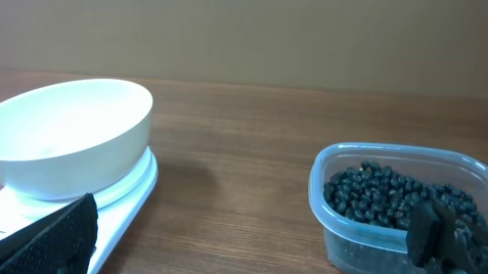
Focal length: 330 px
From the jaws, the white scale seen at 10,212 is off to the left as seen in the photo.
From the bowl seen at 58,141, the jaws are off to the right as seen in the photo.
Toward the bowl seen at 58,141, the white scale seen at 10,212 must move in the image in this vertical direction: up.
